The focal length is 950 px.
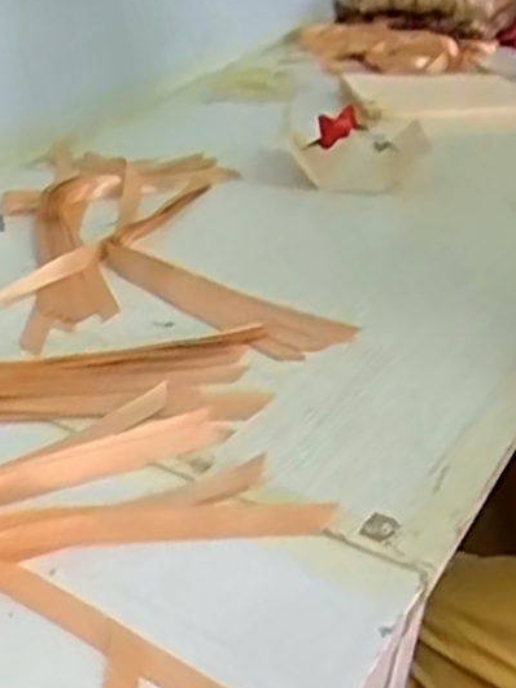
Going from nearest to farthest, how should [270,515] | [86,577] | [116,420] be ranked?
[86,577] → [270,515] → [116,420]

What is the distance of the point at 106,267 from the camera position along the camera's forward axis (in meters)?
0.897

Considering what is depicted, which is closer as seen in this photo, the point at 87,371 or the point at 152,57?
the point at 87,371

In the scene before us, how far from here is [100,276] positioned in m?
0.880

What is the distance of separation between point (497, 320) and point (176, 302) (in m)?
0.310

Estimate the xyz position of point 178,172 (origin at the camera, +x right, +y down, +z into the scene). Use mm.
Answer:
(-93, -196, 1113)

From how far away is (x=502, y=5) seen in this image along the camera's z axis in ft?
5.163

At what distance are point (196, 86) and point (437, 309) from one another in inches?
25.15

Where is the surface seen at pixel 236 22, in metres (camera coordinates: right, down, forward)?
(-0.035, -0.502, 1.546)

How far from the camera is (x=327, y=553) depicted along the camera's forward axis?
602 millimetres

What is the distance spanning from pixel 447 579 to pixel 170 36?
3.325 feet

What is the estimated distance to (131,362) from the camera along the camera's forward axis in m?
0.781

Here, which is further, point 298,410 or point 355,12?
point 355,12

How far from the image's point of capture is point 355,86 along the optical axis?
1328mm

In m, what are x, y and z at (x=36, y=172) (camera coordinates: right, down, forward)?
(-0.249, -0.192, 1.079)

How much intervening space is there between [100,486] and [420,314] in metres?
0.447

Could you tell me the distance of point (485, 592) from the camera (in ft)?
2.817

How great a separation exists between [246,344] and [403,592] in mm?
298

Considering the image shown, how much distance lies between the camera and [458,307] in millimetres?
952

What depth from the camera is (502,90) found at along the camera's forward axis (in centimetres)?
128.1

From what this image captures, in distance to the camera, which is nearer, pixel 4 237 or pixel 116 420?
pixel 116 420

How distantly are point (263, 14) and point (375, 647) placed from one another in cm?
124.4

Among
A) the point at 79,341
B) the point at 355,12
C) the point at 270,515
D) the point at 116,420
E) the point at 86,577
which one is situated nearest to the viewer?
the point at 86,577
